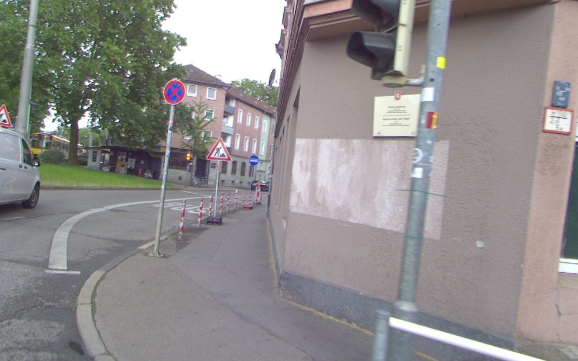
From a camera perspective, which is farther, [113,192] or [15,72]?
[15,72]

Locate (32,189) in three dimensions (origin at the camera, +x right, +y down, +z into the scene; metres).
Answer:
(-6.80, 0.23, 10.77)

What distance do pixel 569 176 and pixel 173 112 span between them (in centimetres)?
3600

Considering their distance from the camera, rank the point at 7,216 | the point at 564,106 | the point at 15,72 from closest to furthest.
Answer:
the point at 564,106 < the point at 7,216 < the point at 15,72

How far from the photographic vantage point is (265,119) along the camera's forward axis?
71979 mm

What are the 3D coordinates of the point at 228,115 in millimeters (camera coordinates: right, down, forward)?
(-8693, -8947, 60851)

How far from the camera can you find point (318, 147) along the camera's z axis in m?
5.17

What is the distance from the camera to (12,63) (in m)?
27.9

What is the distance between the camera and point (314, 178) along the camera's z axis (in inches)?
203

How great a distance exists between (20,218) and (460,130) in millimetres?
9087

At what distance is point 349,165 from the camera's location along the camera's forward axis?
491 cm

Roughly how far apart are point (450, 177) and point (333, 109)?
1.51m

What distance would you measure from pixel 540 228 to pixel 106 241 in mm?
7340

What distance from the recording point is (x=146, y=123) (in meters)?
33.7

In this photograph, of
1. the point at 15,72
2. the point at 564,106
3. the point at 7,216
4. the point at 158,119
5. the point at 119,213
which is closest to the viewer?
the point at 564,106

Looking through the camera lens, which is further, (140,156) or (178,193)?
(140,156)

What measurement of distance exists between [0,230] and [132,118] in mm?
29651

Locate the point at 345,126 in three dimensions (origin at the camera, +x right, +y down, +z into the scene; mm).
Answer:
(619, -582, 4962)

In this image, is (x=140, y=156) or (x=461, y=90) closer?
(x=461, y=90)

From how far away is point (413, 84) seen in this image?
2766mm

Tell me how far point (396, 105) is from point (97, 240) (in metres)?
6.40

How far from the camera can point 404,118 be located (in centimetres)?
455

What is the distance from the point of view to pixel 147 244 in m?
8.28
